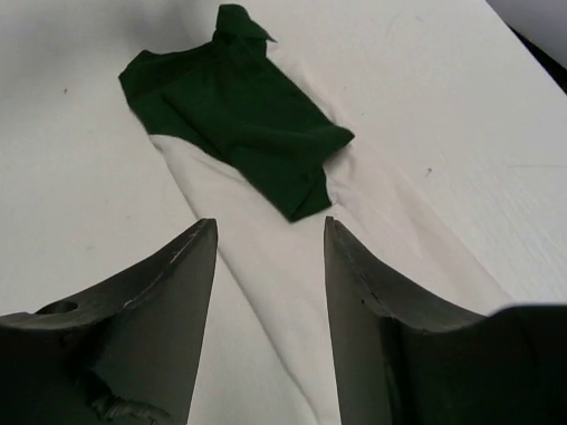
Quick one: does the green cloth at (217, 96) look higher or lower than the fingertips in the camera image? The green cloth at (217, 96) is higher in the camera image.
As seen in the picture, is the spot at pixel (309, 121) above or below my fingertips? In the picture, the spot at pixel (309, 121) is above the fingertips.
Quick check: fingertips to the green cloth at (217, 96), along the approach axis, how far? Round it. About 27 cm along the axis.
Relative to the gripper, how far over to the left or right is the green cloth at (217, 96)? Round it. 7 cm to the left, approximately.
